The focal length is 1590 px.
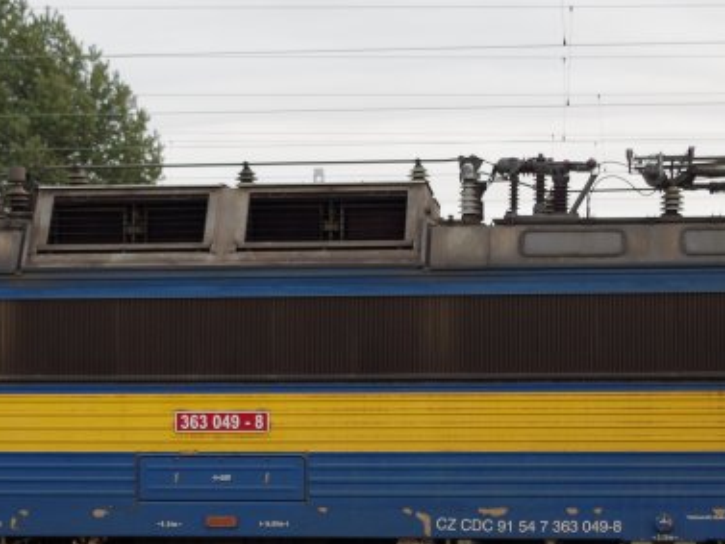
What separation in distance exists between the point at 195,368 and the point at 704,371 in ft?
14.7

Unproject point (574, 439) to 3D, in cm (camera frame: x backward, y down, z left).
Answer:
(-1392, 147, -185)

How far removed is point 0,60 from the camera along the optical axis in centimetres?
3606

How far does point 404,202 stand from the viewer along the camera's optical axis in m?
14.5

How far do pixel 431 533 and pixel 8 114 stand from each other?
23977 mm

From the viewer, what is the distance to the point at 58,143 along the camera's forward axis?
118 feet

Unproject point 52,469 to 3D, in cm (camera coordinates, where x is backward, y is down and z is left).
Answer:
(-1416, 179, 280)

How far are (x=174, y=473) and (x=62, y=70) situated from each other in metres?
23.8

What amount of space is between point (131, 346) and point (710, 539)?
5.36 m

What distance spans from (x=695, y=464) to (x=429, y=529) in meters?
2.36

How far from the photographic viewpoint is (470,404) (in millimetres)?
13997

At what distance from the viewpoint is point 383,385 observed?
1405 cm

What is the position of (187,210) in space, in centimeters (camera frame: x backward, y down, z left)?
(-1462, -56, 161)

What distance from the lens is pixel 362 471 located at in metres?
14.0

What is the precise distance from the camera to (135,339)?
14.2 metres

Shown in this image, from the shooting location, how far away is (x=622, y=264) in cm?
1410

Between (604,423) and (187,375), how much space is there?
3.71 meters

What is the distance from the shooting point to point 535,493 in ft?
45.4
